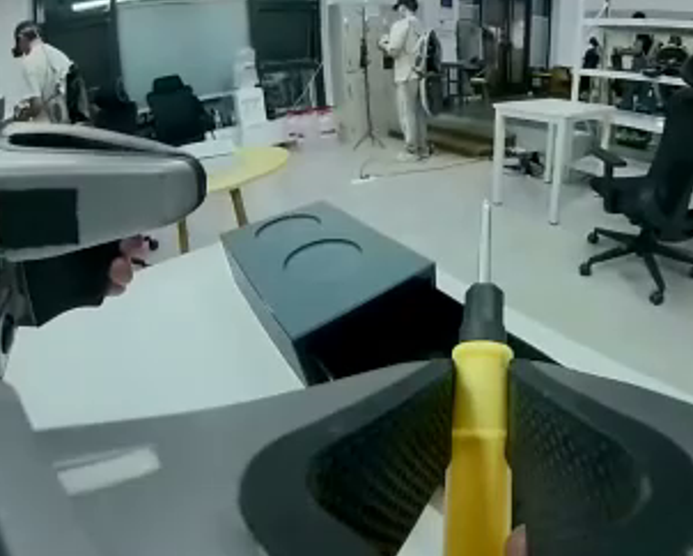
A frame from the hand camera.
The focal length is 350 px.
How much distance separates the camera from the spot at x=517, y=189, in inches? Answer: 101.1 inches
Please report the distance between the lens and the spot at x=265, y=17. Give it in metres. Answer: 4.047 metres
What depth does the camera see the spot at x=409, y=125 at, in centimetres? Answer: 353.5 centimetres
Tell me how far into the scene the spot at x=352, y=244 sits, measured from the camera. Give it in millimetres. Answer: 403 millimetres
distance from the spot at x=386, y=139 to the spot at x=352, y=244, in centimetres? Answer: 451.1 centimetres
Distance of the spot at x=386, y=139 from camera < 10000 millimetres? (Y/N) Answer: Y
